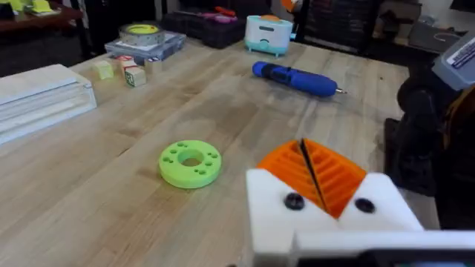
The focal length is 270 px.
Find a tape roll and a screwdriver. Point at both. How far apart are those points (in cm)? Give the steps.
Tape roll: at (142, 34), depth ~ 68.1 cm
Screwdriver: at (312, 84), depth ~ 60.6 cm
Gap in the image plane ~ 43.0 cm
Depth gap = 68.1 - 60.6 = 7.5 cm
Total distance = sqrt(gap in the image plane**2 + depth gap**2) = sqrt(43.0**2 + 7.5**2) = 43.6 cm
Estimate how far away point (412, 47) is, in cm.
168.1
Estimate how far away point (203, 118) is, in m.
0.512
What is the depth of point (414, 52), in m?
1.634
